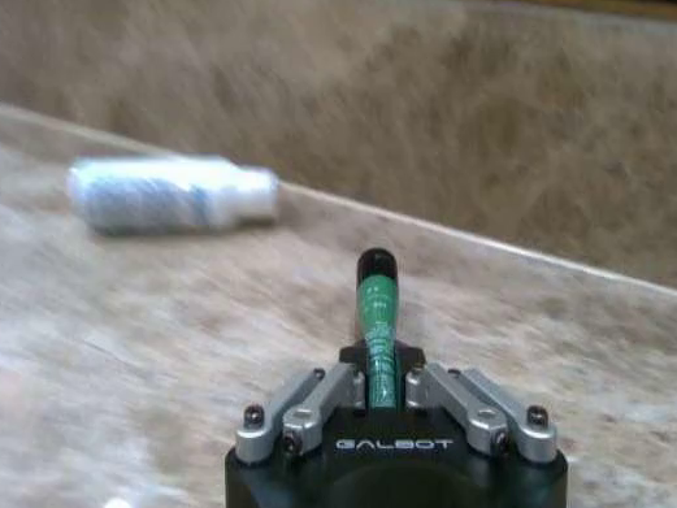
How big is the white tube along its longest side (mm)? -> 145 mm
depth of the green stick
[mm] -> 208 mm
